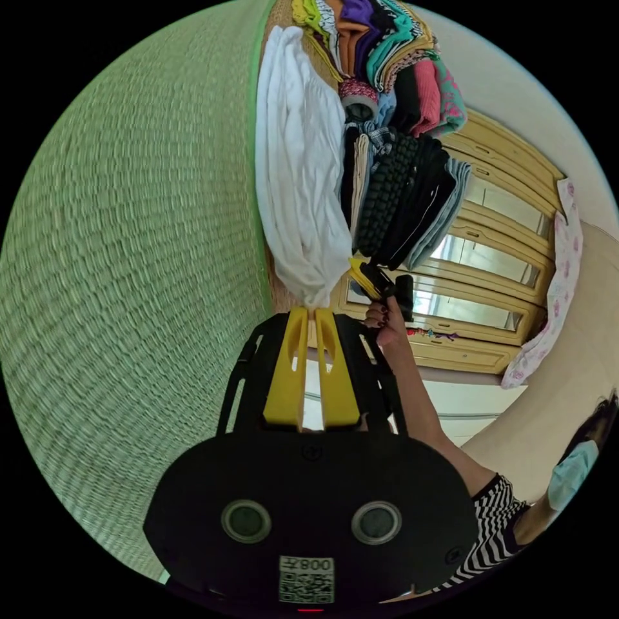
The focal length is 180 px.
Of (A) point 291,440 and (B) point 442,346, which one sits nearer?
(A) point 291,440

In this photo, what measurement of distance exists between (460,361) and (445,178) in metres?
1.39

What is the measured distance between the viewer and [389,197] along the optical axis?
1.462 ft

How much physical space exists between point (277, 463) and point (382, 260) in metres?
0.63

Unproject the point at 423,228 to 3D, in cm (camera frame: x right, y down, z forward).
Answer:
(35.0, -26.8, 46.3)

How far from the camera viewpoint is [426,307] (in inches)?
42.84

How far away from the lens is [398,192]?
0.43 meters

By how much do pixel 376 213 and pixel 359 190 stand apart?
8.5cm

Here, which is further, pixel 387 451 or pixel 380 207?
pixel 380 207

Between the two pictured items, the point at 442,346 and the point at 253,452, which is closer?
the point at 253,452

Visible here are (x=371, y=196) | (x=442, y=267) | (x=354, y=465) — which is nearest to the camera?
(x=354, y=465)

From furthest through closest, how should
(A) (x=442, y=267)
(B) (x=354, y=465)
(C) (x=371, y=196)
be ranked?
(A) (x=442, y=267) > (C) (x=371, y=196) > (B) (x=354, y=465)

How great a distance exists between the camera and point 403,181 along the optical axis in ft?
1.34

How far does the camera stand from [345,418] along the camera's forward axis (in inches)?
2.41

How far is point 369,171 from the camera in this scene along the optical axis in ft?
1.38

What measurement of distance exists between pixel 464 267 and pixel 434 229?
72.4 centimetres

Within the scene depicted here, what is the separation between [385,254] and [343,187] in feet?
0.83

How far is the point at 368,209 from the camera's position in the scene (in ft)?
1.57

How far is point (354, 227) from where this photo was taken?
1.726 feet

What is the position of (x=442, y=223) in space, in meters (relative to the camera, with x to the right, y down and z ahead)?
(0.399, -0.279, 0.428)

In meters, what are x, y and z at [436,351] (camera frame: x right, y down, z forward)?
(0.960, 0.283, 1.188)

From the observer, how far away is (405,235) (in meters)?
0.50

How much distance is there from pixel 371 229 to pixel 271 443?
0.59 m
